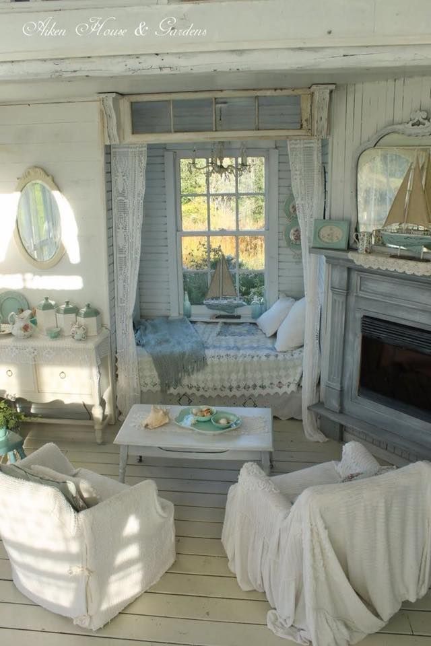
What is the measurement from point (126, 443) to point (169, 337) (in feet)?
5.83

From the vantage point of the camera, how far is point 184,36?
125 inches

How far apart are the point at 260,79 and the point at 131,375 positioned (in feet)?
8.86

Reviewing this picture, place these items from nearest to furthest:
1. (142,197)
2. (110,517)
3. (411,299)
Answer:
(110,517), (411,299), (142,197)

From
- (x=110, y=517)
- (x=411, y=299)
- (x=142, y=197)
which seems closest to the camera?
(x=110, y=517)

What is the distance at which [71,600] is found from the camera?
315 cm

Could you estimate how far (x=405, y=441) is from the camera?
14.5ft

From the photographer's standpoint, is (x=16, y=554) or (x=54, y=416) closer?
(x=16, y=554)

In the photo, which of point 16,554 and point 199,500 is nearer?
point 16,554

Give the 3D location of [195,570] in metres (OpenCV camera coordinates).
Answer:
(-0.12, 1.48, 3.63)

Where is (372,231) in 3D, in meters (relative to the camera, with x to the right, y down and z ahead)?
(1.17, -0.68, 4.54)

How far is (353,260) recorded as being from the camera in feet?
15.0

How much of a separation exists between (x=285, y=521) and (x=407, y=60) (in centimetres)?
243

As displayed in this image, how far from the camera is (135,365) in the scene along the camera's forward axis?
5.42 metres

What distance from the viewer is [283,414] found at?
554 centimetres

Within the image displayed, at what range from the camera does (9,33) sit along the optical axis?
329 centimetres

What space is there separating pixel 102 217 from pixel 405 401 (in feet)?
9.41

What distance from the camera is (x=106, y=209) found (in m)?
5.12

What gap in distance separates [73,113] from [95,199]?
0.71 metres

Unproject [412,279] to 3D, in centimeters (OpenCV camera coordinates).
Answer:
(135, -30, 417)

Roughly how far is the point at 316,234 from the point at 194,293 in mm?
1986

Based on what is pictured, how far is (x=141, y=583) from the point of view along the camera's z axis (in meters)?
3.39
